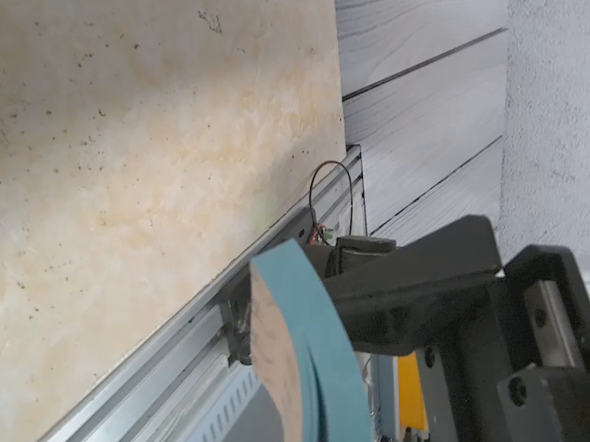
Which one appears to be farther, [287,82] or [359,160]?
[359,160]

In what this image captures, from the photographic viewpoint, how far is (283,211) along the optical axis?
51.7cm

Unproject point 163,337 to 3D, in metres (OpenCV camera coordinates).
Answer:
(-0.095, 0.081, 0.337)

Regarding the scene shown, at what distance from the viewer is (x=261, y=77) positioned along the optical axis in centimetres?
45.5

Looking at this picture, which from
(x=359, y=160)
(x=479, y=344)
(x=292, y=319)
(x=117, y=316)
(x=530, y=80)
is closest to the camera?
(x=292, y=319)

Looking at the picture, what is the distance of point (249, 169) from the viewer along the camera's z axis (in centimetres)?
44.3

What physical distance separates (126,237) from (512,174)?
0.552 metres

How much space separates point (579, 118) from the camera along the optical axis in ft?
1.982

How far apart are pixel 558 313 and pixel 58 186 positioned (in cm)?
24.0

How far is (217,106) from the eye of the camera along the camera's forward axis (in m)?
0.389

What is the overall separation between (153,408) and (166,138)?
0.180 m

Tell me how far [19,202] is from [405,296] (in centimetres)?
19.6

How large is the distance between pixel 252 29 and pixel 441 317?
345mm

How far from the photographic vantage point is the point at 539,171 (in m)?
0.646

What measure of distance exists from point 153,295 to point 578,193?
0.579 m

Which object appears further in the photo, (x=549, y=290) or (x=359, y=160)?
(x=359, y=160)

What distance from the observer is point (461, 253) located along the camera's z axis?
0.465 feet

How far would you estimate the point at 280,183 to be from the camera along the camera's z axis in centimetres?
50.8

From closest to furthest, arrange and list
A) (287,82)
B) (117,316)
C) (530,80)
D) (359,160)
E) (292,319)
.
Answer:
(292,319)
(117,316)
(287,82)
(530,80)
(359,160)

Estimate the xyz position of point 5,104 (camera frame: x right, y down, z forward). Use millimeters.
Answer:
(-136, -50, 228)

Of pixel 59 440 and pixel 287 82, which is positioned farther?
pixel 287 82

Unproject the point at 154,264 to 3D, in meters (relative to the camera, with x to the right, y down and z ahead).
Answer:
(-0.097, 0.030, 0.327)

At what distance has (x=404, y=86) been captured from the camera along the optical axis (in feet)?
2.203
